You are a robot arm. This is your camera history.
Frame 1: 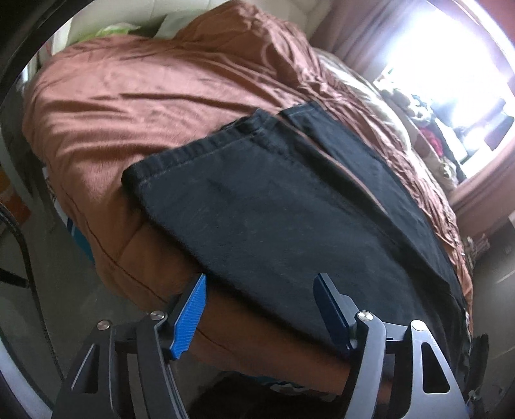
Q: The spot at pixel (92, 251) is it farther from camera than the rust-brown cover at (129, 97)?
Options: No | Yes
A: No
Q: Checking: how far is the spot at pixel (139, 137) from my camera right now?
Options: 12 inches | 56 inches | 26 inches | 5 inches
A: 5 inches
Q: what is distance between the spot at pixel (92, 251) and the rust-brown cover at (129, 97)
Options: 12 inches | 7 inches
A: 7 inches
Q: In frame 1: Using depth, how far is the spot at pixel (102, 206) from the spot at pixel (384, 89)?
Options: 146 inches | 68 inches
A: 68 inches
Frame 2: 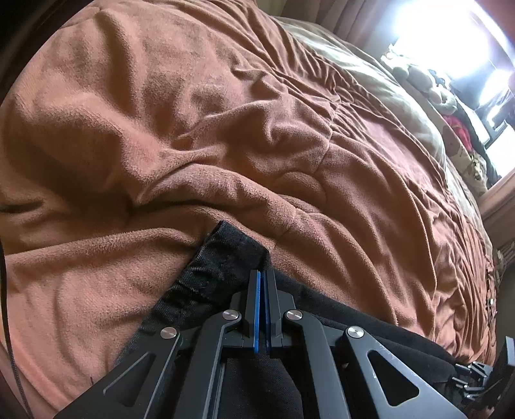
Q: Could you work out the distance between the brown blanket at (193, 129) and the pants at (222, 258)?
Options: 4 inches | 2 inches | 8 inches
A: 4 inches
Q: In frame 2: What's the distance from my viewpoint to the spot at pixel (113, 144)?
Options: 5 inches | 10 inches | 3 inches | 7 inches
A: 3 inches
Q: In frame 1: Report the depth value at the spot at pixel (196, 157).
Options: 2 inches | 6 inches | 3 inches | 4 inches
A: 6 inches
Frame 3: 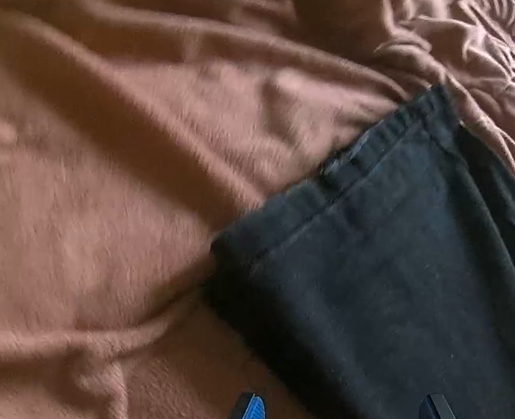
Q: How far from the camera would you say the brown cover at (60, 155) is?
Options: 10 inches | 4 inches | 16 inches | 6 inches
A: 6 inches
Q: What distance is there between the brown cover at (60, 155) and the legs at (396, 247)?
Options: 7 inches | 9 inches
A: 7 inches
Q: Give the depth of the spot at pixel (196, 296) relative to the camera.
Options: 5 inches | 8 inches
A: 5 inches
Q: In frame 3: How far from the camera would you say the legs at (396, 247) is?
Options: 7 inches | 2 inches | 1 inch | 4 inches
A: 7 inches
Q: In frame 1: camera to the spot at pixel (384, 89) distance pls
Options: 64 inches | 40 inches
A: 40 inches
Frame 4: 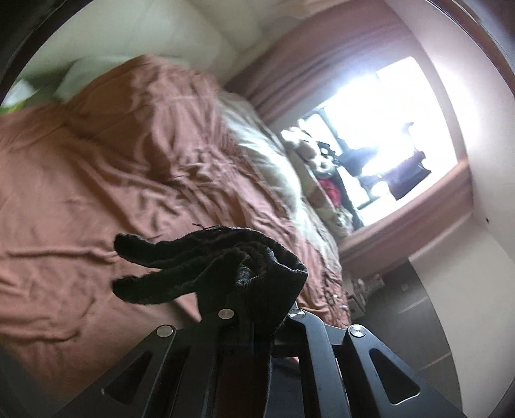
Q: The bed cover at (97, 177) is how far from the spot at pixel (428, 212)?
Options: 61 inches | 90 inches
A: 90 inches
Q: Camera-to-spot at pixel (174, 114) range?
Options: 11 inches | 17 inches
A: 17 inches
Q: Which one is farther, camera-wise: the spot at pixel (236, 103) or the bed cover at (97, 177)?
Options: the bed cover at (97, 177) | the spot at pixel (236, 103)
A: the spot at pixel (236, 103)
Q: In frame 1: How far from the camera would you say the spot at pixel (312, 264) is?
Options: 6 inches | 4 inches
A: 6 inches
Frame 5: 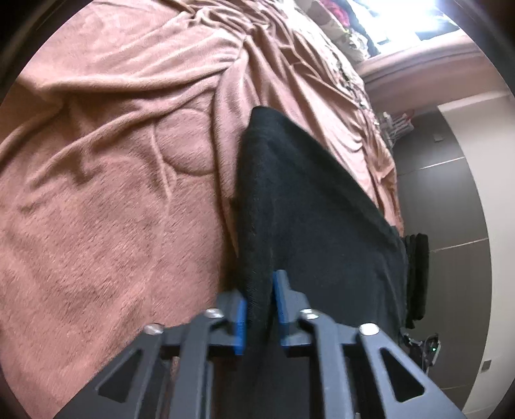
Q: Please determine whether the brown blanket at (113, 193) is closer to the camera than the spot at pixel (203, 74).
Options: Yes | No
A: Yes
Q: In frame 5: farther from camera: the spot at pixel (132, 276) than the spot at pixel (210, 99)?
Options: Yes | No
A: No
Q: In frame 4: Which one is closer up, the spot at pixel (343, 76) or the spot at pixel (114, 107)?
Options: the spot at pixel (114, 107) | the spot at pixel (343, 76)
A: the spot at pixel (114, 107)
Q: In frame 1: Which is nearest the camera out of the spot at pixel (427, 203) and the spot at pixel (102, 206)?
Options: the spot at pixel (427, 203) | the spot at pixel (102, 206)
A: the spot at pixel (102, 206)
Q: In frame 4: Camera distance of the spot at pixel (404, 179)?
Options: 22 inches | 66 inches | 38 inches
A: 66 inches
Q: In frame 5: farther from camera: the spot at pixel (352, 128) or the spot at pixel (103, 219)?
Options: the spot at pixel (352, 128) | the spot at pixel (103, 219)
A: the spot at pixel (352, 128)
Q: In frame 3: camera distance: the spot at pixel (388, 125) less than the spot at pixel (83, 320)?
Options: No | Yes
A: No
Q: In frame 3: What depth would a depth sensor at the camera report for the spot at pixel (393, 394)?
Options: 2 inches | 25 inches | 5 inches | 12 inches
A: 5 inches
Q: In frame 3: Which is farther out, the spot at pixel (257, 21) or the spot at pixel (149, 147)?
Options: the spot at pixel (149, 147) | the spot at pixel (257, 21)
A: the spot at pixel (257, 21)
